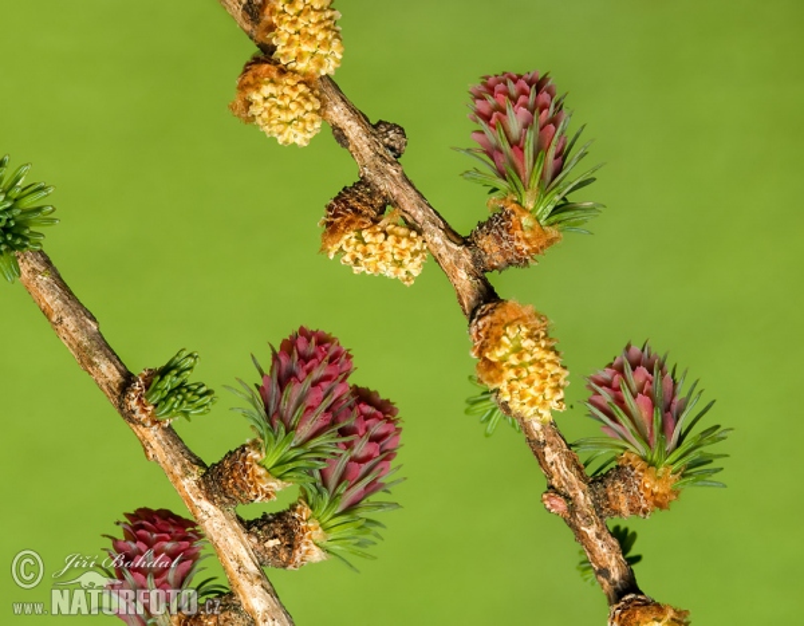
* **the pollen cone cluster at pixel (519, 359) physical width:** 0.008 m.
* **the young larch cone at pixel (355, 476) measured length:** 0.016 m.
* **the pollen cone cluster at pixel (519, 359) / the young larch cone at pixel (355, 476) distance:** 0.019 m.
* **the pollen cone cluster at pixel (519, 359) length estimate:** 0.012 m.
